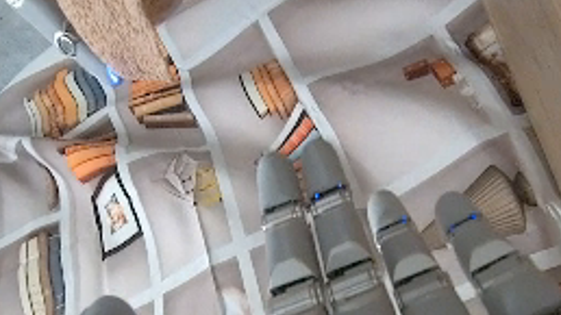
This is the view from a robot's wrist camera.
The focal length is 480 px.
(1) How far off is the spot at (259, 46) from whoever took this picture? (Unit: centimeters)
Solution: 79.7 cm from the camera.
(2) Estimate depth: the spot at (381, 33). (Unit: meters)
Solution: It's 0.710 m away.
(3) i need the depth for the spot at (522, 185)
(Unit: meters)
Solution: The depth is 0.515 m.
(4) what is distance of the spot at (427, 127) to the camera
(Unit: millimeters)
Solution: 597 mm, roughly.
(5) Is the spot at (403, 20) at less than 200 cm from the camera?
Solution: yes
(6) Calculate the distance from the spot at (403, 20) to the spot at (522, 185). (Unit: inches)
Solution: Approximately 11.3 in.
